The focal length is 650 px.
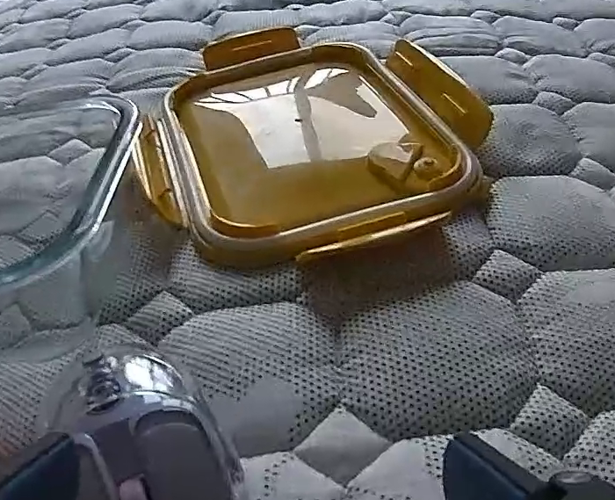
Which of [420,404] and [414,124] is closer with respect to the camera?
[420,404]

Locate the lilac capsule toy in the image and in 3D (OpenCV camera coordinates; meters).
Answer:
[152, 469], at (-0.043, 0.061, 0.173)

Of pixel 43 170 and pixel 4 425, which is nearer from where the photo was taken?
pixel 4 425

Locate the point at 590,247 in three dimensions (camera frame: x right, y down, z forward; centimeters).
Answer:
(12.5, -0.2, 27.0)

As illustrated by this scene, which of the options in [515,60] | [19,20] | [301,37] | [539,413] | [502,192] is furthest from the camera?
[19,20]

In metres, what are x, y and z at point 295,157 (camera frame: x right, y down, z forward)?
(-0.006, -0.046, 0.328)

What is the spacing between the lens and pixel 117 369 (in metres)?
0.207

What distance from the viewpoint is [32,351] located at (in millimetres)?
248

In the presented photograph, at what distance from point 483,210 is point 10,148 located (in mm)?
282

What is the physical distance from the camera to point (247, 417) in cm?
21.8

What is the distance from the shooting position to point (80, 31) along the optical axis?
0.541 meters

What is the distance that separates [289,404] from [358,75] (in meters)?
0.242

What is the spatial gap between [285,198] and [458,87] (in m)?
0.117

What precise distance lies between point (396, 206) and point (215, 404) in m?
0.118

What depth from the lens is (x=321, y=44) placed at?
1.353 feet

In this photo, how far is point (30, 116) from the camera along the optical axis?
1.350ft

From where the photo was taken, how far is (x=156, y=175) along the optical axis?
311mm

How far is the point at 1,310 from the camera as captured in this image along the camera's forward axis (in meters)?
0.269
